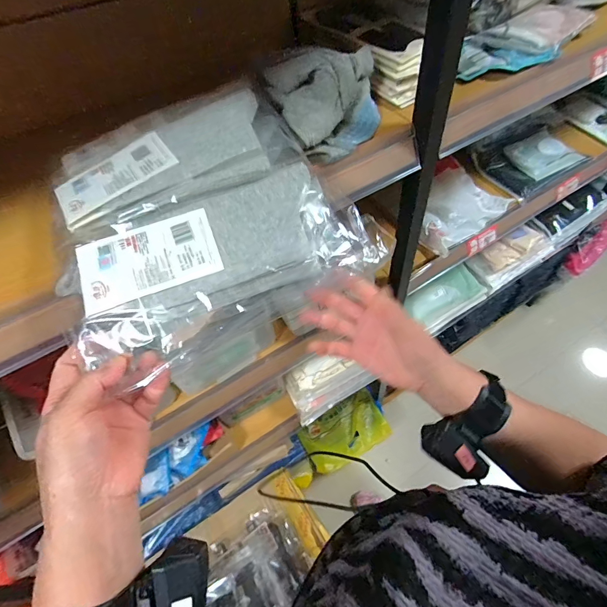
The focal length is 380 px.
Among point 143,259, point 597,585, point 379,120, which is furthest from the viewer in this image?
point 379,120

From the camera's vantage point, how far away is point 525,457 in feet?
1.109

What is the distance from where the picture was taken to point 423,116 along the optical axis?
45.1 cm

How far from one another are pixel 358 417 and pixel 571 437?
0.976 m

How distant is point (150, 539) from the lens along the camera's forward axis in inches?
42.84

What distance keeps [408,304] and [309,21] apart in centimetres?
72.4

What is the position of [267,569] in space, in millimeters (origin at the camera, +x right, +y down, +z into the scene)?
(-72, 561, 808)

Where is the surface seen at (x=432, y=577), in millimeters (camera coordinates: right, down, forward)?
(77, 163, 217)

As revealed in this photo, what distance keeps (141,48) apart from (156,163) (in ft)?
1.307

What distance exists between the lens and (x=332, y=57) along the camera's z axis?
435 millimetres

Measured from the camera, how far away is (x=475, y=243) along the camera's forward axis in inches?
32.25

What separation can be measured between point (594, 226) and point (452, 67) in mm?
1495

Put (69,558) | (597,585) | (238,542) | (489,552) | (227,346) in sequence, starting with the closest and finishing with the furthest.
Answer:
(597,585) → (489,552) → (69,558) → (227,346) → (238,542)

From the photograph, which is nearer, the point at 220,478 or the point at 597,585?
the point at 597,585

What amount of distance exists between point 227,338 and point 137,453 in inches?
13.39

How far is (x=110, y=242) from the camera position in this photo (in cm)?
33.4

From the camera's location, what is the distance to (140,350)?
31.3 cm

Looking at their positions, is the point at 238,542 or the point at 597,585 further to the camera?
the point at 238,542

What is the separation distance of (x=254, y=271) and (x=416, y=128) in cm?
30.5

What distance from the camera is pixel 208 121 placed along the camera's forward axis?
39.8 cm

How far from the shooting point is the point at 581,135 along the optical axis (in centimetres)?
101.4

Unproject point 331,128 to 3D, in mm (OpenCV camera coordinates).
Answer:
(35, -207, 442)

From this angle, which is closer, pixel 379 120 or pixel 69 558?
pixel 69 558
